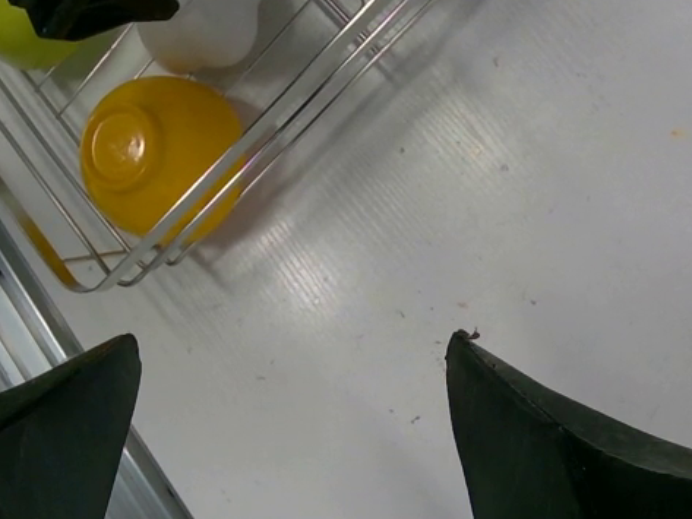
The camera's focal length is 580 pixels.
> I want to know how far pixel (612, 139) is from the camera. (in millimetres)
343 millimetres.
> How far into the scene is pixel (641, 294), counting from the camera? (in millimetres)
338 millimetres.
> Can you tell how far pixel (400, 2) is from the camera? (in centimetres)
35.6 centimetres.
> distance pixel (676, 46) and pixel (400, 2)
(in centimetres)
15.8 centimetres.
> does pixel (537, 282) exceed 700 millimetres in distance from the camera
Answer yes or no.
No.
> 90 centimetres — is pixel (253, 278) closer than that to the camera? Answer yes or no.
Yes.
